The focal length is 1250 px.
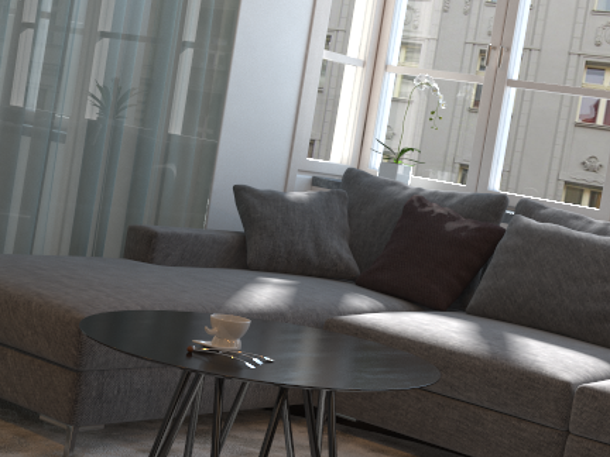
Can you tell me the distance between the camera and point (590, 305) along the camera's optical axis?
166 inches

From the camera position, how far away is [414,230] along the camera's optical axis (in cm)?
482

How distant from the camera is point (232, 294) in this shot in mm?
4090

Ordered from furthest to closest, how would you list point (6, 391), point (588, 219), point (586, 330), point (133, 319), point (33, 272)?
point (588, 219) → point (586, 330) → point (33, 272) → point (6, 391) → point (133, 319)

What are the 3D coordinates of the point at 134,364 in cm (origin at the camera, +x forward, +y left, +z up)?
(359, 47, -38)

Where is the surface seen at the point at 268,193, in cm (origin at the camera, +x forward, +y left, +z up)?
(506, 14, 14)

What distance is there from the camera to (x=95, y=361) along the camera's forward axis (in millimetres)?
3479

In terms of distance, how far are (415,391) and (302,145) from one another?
2037 mm

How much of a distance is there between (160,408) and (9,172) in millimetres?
1299

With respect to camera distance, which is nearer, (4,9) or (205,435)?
(205,435)

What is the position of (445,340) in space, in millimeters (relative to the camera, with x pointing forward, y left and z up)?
(3912, -443, -355)

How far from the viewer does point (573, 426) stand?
3539mm

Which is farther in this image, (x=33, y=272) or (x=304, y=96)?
(x=304, y=96)

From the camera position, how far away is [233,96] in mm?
5342

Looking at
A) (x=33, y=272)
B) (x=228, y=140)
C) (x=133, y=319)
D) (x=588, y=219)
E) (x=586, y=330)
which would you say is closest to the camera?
(x=133, y=319)

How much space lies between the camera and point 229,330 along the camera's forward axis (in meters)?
2.84

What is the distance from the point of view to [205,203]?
5.32m

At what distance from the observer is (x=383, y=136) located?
43296mm

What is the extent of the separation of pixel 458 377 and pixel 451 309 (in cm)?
105

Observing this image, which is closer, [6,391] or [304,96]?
[6,391]

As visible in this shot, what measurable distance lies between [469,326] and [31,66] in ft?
5.92

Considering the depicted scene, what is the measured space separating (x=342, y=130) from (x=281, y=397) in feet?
131

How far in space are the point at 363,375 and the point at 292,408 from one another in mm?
1821
